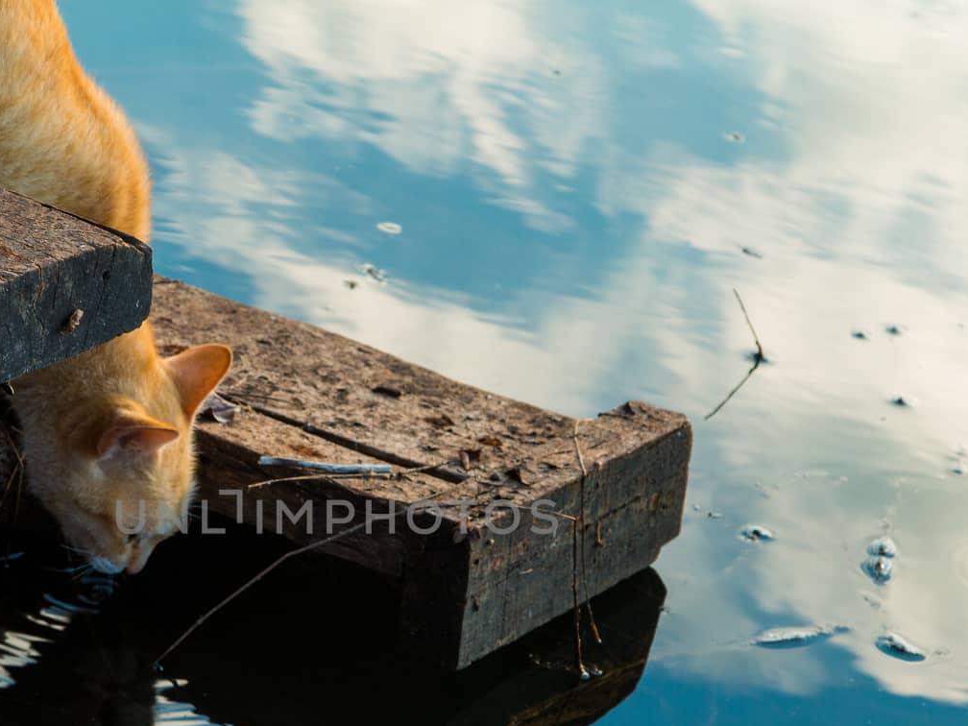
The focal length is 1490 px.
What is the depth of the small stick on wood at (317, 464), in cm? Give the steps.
Opposite edges: (258, 462), (392, 471)
Physical span ≈ 31.4 cm
Span in pixels = √((392 − 258)² + (471 − 462)²) = 134 px
Depth = focal length × physical span / span in pixels = 1490 × 31.4 / 134 = 349.1 cm
